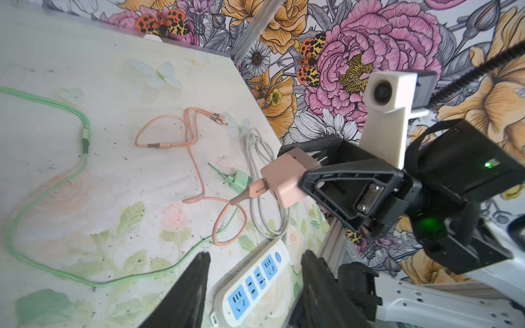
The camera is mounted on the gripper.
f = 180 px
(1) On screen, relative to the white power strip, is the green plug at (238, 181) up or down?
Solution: up
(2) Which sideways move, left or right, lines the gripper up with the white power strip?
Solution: left
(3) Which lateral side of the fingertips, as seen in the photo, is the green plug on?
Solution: left
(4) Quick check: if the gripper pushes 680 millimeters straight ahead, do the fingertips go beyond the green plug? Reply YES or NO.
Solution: YES
